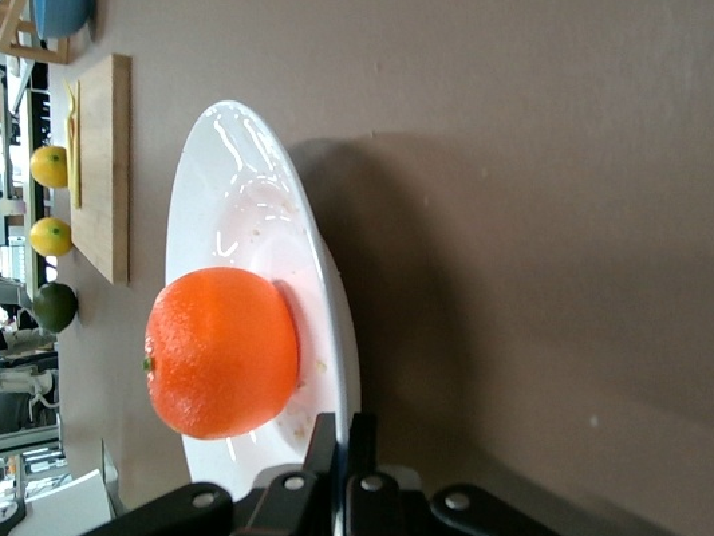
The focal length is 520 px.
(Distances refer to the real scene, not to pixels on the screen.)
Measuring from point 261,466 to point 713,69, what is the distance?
0.23 m

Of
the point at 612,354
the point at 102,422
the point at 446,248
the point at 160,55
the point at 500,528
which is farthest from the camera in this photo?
the point at 102,422

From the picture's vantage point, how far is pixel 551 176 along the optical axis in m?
0.14

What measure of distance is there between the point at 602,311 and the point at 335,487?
0.08 meters

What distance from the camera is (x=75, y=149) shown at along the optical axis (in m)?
0.74

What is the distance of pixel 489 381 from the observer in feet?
0.52

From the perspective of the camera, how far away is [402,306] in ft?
0.62

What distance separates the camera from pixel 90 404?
2.772 ft

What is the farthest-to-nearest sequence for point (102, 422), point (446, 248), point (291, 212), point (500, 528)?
point (102, 422), point (291, 212), point (446, 248), point (500, 528)

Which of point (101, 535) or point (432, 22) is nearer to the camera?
point (101, 535)

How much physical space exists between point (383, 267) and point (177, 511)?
4.42 inches

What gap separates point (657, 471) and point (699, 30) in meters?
0.10

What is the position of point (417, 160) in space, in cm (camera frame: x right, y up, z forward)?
(2.1, 3.8, 18.1)

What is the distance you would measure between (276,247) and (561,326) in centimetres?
13.6

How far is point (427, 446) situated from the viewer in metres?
0.18

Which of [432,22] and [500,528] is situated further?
[432,22]

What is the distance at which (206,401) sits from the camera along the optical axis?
190 millimetres

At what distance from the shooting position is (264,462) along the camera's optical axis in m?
0.24

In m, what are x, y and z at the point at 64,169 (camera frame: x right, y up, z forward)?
(-0.456, 0.154, 0.827)

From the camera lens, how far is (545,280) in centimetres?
14.0

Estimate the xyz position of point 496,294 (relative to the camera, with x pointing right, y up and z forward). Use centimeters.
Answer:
(4.2, -0.8, 15.5)

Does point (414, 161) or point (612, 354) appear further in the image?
point (414, 161)

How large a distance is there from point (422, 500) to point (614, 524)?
0.05 meters
